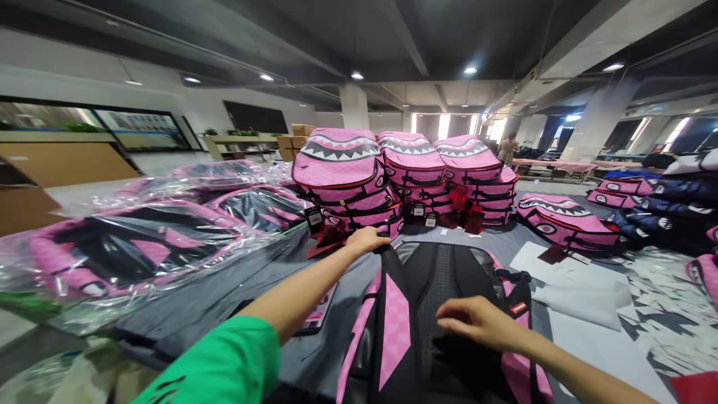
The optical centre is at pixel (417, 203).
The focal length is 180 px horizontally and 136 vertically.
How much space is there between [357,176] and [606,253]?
3.750 feet

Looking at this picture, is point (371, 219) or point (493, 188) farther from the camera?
point (493, 188)

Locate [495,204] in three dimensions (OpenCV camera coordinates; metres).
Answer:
(0.412, 0.007, 0.937)

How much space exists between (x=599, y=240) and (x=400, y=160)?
0.951 meters

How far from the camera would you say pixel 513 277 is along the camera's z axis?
455 millimetres

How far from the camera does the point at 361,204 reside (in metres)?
0.699

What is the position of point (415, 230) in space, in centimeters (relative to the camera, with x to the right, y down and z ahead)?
(-1.3, 18.5, 89.7)

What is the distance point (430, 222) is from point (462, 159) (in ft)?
1.579

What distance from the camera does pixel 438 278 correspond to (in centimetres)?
43.3

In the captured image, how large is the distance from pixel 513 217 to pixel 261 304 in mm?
1128

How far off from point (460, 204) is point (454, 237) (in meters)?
0.246

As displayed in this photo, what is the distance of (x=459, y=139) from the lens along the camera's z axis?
107.8 cm

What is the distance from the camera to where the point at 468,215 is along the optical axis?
0.932 m

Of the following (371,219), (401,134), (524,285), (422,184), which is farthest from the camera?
(401,134)

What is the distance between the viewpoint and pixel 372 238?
391 mm

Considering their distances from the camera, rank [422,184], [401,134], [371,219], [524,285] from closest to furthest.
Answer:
[524,285] < [371,219] < [422,184] < [401,134]

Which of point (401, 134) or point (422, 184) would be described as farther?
point (401, 134)

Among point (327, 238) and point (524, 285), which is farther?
point (327, 238)

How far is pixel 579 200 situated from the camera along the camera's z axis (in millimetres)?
1512

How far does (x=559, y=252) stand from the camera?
751 millimetres

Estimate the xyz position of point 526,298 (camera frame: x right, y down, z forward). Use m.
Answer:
(0.248, 0.289, 0.401)

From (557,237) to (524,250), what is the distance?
197mm

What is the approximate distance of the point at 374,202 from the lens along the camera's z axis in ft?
2.338
